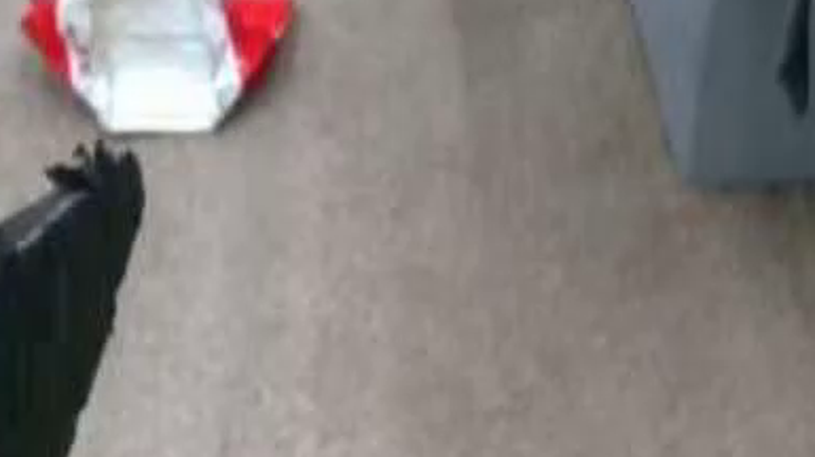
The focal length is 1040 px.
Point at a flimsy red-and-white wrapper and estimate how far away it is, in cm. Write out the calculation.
Pixel: (164, 45)
Opposite edges: (30, 42), (278, 42)
Apparent size = 278 - 30 = 248 px
True size ≈ 14.1 cm
Distance = focal length · true size / apparent size = 1040 · 14.1 / 248 = 59.1 cm
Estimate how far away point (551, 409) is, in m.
0.493
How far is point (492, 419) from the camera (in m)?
0.490
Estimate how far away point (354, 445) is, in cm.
48.1
